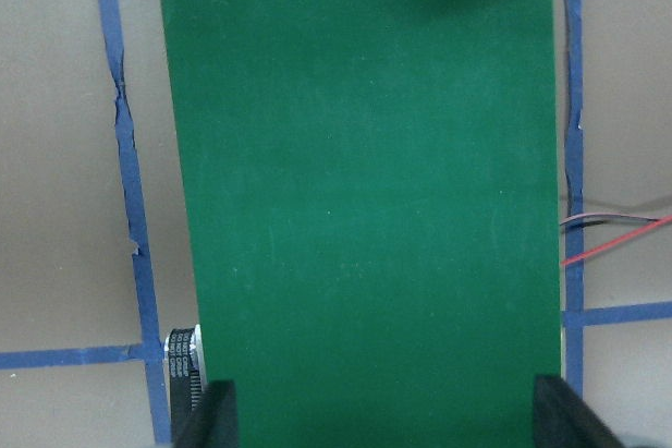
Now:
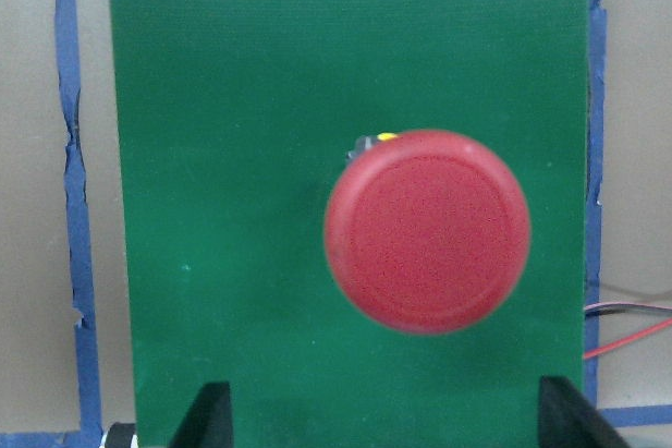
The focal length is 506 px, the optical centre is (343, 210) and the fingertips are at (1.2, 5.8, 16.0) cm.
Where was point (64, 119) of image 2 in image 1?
[112, 77]
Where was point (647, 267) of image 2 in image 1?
[625, 183]
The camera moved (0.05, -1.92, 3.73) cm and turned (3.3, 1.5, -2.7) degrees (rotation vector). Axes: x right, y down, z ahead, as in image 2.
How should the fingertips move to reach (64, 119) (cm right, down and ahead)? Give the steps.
In image 1: (112, 77)
Lens distortion: small
Without the rotation = (112, 77) rotated by (-3.3, -1.5, 2.7) degrees = (105, 95)
Parallax in x = 105 - 64 = 41 px
Pixels from centre = 105 - 343 = -238 px
Depth = (focal length · move right - pixels from centre · move ahead) / parallax = (506 · 0.05 - (-238) · 3.73) / 41 = (25.3 - (-887.74)) / 41 = 913.04 / 41 = 22.3 cm
Right of the camera = (x - centre x) · depth / focal length = (64 - 343) · 22.3 / 506 = -12.3 cm
Down from the camera = (y - centre y) · depth / focal length = (119 - 210) · 22.3 / 506 = -4.0 cm
From the fingertips = (right, down, depth) - fingertips = (-12.3, -4.0, 22.3) - (1.2, 5.8, 16.0) = (-13.5, -9.8, 6.3) cm
Would closing now pinch that exact spot? no
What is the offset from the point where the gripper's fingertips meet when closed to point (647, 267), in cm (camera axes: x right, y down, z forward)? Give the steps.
In image 1: (625, 183)
Lens distortion: small
Without the rotation = (625, 183) rotated by (-3.3, -1.5, 2.7) degrees = (608, 225)
Parallax in y = 225 - 267 = -42 px
Pixels from centre = 225 - 210 = 15 px
Depth = (focal length · move down - pixels from centre · move ahead) / parallax = (506 · (-1.92) - 15 · 3.73) / (-42) = (-971.52 - 55.95) / (-42) = -1027.47 / (-42) = 24.5 cm
Right of the camera = (x - centre x) · depth / focal length = (647 - 343) · 24.5 / 506 = 14.7 cm
Down from the camera = (y - centre y) · depth / focal length = (267 - 210) · 24.5 / 506 = 2.8 cm
From the fingertips = (right, down, depth) - fingertips = (14.7, 2.8, 24.5) - (1.2, 5.8, 16.0) = (13.5, -3.0, 8.5) cm
Would closing now pinch that exact spot? no
